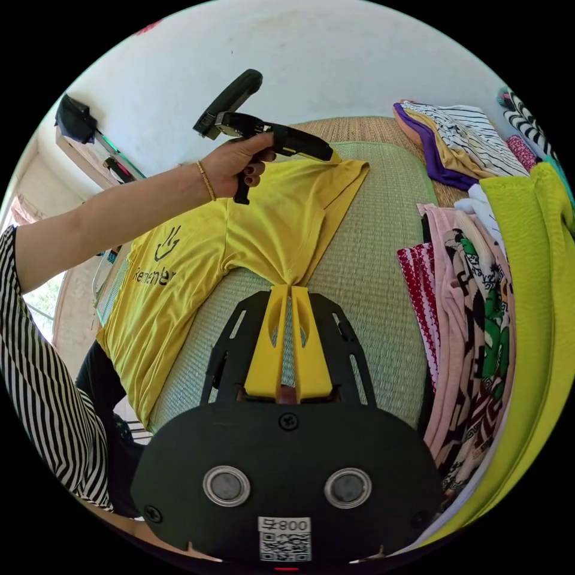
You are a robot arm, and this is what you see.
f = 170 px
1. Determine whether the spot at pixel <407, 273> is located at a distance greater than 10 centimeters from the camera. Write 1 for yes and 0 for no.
1
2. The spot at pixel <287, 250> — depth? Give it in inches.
Its depth is about 9.6 inches.
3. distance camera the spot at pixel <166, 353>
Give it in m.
Roughly 0.247 meters.
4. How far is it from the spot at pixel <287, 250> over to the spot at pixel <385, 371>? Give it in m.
0.203 meters or so.
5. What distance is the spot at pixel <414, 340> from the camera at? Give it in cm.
That's 14.9 centimeters.
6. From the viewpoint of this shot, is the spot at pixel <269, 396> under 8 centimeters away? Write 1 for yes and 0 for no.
1
